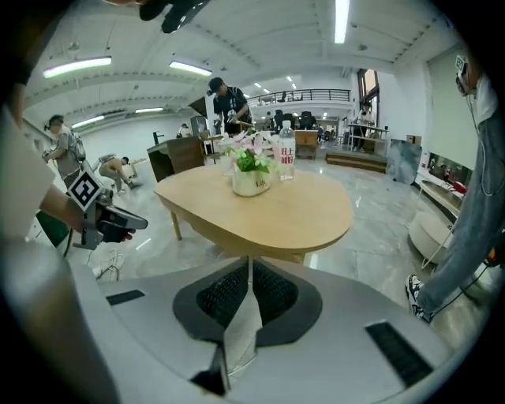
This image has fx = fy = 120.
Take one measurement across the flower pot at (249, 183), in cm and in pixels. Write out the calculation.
True span ≈ 12.2 cm
Edge pixels: (232, 183), (270, 183)
Apparent span = 270 − 232 = 38 px
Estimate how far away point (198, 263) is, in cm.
63.8
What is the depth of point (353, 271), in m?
0.47
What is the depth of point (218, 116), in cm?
142.7
